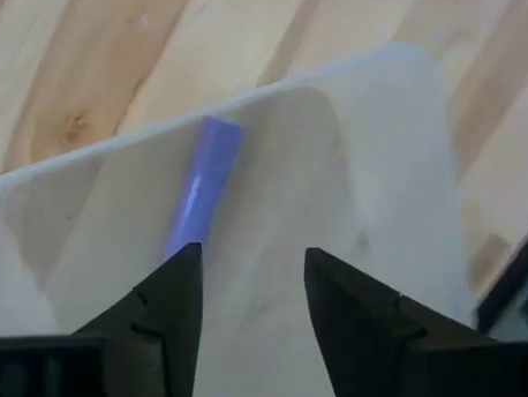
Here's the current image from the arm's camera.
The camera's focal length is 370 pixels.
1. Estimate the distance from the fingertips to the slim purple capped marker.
roughly 8.0 cm
